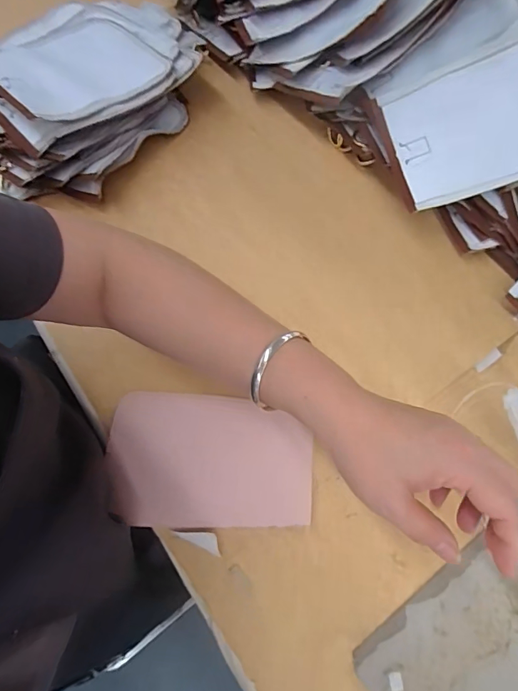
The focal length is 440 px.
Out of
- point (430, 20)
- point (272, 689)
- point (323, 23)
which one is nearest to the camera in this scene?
point (272, 689)

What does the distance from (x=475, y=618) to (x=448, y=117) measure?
1.445ft

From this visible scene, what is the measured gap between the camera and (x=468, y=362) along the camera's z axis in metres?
0.407

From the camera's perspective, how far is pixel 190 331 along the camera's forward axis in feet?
0.963

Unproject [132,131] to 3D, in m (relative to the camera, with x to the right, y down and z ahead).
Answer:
(-0.136, -0.231, 0.494)

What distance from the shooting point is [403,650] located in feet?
1.059

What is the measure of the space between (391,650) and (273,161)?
1.603ft

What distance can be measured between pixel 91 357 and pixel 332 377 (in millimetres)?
263

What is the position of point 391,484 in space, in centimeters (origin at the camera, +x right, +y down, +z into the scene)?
(7.5, 7.8, 24.0)

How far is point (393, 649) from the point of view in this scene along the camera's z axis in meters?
0.323

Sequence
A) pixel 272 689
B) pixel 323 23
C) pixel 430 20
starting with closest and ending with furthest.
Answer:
pixel 272 689
pixel 430 20
pixel 323 23

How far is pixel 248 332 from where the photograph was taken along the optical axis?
293 millimetres

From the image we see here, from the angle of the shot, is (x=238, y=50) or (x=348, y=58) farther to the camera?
(x=238, y=50)

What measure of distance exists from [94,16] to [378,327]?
1.563 ft

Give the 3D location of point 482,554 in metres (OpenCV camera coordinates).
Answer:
(0.181, 0.170, 0.341)

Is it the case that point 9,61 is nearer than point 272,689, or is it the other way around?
point 272,689

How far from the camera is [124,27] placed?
0.523 m

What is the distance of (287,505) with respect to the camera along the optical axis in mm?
359

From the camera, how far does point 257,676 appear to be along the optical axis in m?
0.321

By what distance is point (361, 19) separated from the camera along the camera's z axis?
44.3 cm

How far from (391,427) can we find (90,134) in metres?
0.419

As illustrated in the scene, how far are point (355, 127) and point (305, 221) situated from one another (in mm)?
115

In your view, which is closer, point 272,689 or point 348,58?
point 272,689
